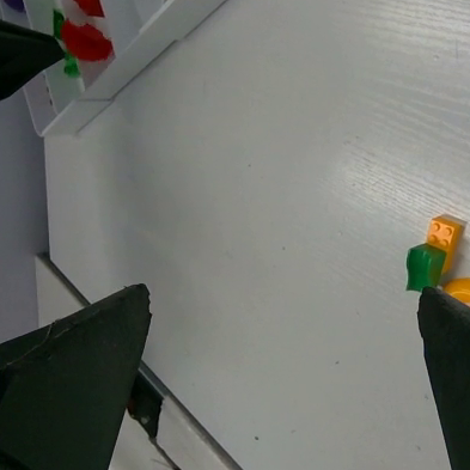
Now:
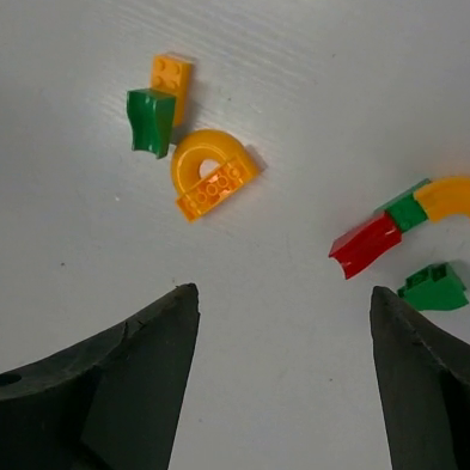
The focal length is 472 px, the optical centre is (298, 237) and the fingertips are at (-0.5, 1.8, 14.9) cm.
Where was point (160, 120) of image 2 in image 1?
[433, 271]
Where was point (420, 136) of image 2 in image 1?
out of view
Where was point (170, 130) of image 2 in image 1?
[439, 276]
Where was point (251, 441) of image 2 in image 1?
out of view
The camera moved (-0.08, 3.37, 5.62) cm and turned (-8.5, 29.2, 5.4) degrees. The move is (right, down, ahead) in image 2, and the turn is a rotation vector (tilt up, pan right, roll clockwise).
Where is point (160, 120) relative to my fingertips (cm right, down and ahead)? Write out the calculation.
In image 1: (433, 271)
Lens distortion: small
Without the rotation = (433, 271) rotated by (8.5, -29.2, -5.4) degrees = (186, 198)
Disparity in y = 198 − 120 = 78 px
Pixels from centre = 198 − 237 = -39 px
Depth = (focal length × move down − pixels from centre × move ahead) / disparity = (472 × 3.37 − (-39) × 5.62) / 78 = (1590.64 − (-219.18)) / 78 = 1809.82 / 78 = 23.2 cm
Right of the camera = (x − centre x) × depth / focal length = (160 − 298) × 23.2 / 472 = -6.8 cm
Down from the camera = (y − centre y) × depth / focal length = (120 − 237) × 23.2 / 472 = -5.8 cm
Offset = (right, down, depth) − fingertips = (-6.8, -5.8, 23.2) − (-0.5, 1.8, 14.9) = (-6.3, -7.6, 8.3) cm
Between the fingers? no
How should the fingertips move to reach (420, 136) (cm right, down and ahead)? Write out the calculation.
In image 1: out of view, so can't triangulate
Depth by eye ≈ 22.3 cm
Right of the camera = (x − centre x) × depth / focal length = (420 − 298) × 22.3 / 472 = 5.8 cm
Down from the camera = (y − centre y) × depth / focal length = (136 − 237) × 22.3 / 472 = -4.8 cm
Offset = (right, down, depth) − fingertips = (5.8, -4.8, 22.3) − (-0.5, 1.8, 14.9) = (6.3, -6.6, 7.4) cm
Between the fingers? no
